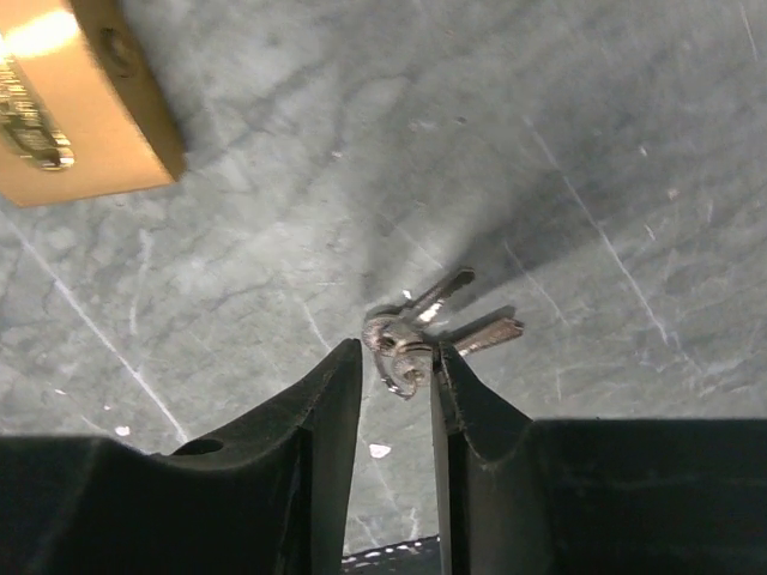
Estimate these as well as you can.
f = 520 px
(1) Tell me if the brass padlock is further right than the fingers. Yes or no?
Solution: No.
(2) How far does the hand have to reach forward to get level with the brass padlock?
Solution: 0.7 in.
